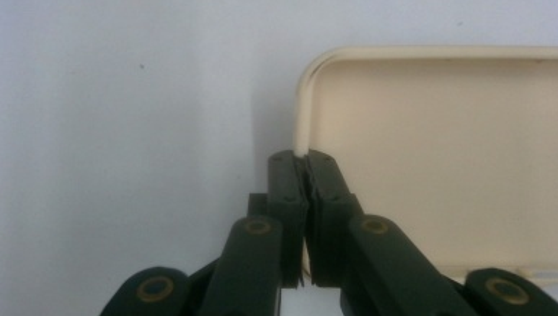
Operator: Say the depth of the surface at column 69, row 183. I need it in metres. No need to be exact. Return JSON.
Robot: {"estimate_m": 0.12}
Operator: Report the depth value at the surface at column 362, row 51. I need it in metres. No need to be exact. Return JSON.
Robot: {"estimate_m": 0.09}
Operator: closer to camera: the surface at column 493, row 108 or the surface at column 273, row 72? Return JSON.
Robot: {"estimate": "surface at column 493, row 108"}
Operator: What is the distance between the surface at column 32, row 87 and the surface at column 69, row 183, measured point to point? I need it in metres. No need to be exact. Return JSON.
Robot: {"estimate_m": 0.04}
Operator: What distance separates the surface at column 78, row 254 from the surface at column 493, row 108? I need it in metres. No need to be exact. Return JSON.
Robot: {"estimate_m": 0.17}
